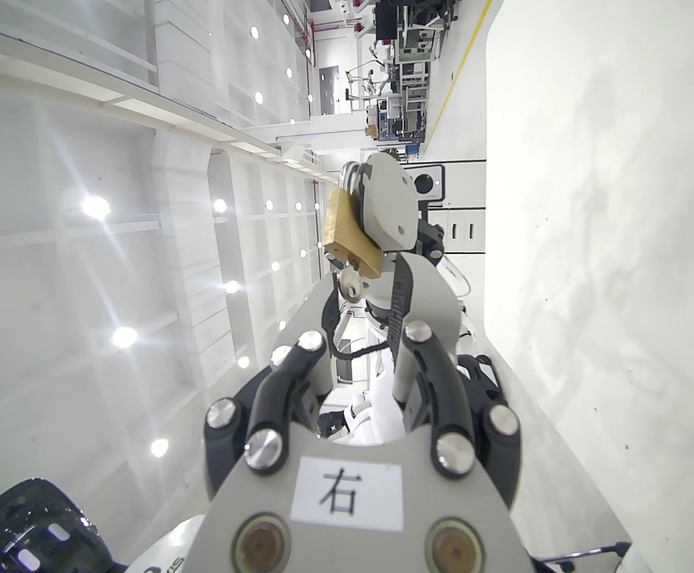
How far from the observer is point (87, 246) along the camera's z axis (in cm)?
238.6

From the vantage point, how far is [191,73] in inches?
124.11

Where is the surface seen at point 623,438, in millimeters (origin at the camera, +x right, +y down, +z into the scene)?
(234, 145, 199)

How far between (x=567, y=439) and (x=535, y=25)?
1.652ft

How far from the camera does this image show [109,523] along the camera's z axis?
7.624ft

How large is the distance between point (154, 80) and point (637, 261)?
13.971 ft

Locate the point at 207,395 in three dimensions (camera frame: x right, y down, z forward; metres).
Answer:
(-2.129, 1.885, 3.764)

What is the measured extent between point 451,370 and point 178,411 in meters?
4.340

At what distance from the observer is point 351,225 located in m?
0.133

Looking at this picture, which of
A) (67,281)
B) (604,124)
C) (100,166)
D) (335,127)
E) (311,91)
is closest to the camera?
(604,124)

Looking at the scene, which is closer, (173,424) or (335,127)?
(173,424)

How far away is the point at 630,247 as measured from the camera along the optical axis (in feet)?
0.643

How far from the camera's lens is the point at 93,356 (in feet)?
7.956

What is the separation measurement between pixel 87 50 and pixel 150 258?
2.141 metres

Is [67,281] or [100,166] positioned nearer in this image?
[67,281]

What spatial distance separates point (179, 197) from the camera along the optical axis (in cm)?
323.9

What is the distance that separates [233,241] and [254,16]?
4.038m

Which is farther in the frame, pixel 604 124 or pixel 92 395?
pixel 92 395

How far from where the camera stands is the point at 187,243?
3378mm

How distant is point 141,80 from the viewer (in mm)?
2685

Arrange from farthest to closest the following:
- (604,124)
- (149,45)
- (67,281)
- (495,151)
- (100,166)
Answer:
1. (149,45)
2. (100,166)
3. (67,281)
4. (495,151)
5. (604,124)

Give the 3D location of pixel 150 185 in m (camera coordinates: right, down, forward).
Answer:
(-2.414, -1.024, 3.031)

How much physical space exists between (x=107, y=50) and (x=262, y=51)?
3.023m
